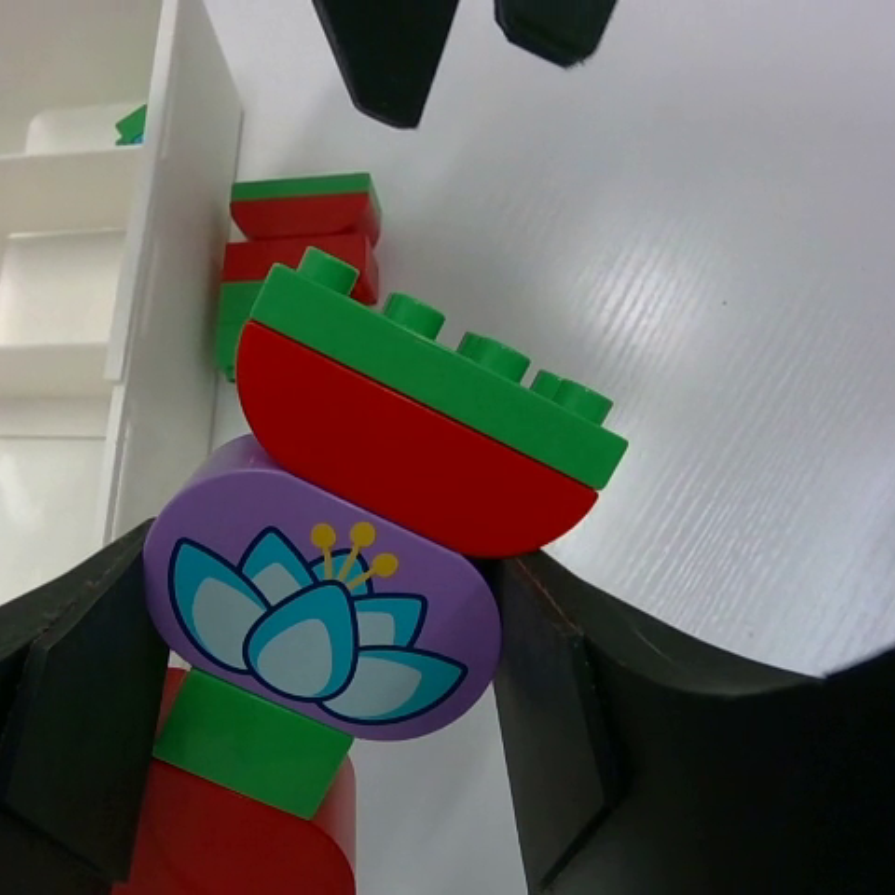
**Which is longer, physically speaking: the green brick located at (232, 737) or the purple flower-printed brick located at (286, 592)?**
the purple flower-printed brick

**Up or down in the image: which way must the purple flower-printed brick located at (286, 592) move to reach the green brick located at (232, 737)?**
down

